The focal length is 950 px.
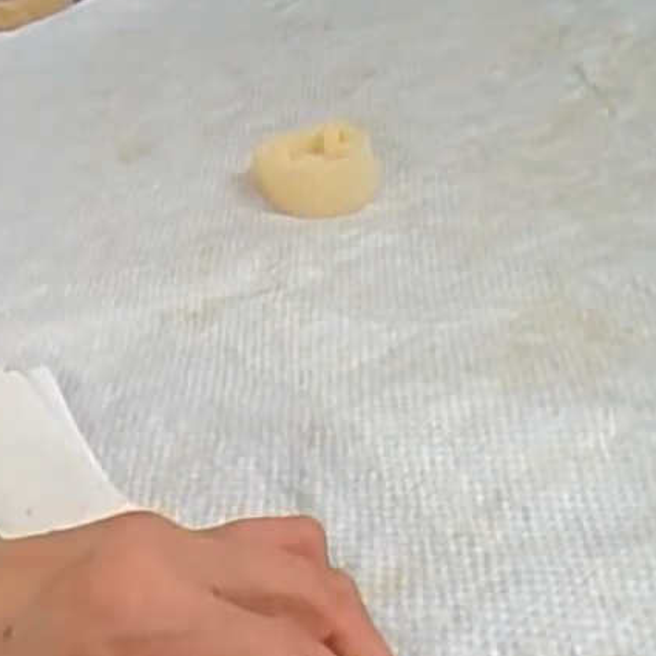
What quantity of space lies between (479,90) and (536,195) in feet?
0.381

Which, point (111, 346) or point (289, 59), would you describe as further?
point (289, 59)

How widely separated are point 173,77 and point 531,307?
0.280m

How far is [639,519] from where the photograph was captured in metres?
0.275

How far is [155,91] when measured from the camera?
0.530m

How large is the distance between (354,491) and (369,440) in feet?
0.065

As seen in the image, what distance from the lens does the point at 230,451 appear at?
309 millimetres

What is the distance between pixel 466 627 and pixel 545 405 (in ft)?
0.285

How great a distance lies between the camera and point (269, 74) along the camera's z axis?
0.537 metres

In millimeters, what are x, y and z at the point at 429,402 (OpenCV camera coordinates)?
(33, 24, 315)

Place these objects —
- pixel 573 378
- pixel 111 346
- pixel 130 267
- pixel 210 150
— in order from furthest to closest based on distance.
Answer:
pixel 210 150 → pixel 130 267 → pixel 111 346 → pixel 573 378

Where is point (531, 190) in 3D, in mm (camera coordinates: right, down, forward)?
(89, -60, 418)

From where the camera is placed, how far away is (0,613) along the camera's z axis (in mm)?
180

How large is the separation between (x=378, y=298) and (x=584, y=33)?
0.275 meters

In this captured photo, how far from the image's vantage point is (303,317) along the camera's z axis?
1.179 ft

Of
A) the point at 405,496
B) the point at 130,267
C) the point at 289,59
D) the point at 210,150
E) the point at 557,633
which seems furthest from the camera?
the point at 289,59

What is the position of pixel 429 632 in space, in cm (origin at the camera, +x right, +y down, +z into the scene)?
(2.6, 7.8, 24.8)

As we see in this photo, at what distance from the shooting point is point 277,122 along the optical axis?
1.600 feet

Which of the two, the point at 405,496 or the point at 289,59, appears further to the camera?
the point at 289,59

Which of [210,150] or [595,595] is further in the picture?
[210,150]

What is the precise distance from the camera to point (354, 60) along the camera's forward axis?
1.754ft

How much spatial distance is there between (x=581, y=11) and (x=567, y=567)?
1.348 feet

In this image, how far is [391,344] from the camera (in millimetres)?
343
